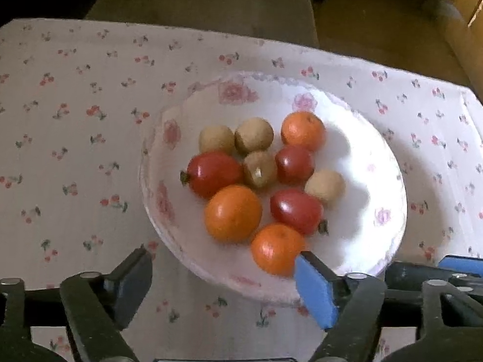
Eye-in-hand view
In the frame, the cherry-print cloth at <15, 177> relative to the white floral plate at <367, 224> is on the left.
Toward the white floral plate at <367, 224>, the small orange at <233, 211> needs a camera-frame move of 10 centimetres to the right, 1 centimetre down and 3 centimetres forward.
